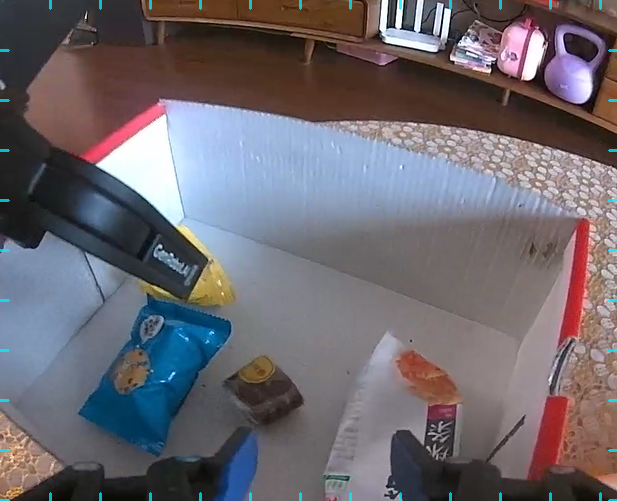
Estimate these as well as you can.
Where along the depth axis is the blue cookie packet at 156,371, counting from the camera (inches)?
~8.9 inches

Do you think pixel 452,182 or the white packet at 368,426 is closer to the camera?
the white packet at 368,426

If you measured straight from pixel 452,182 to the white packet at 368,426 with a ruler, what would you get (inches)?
~5.3 inches

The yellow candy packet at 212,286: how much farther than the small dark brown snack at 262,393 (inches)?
~2.4 inches

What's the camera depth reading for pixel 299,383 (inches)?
~10.2 inches

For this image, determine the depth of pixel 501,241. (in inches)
~9.6 inches

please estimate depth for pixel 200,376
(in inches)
~10.4 inches

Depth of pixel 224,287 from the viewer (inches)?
~11.7 inches

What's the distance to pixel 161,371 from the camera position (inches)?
~8.9 inches

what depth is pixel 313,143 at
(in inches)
~10.6 inches

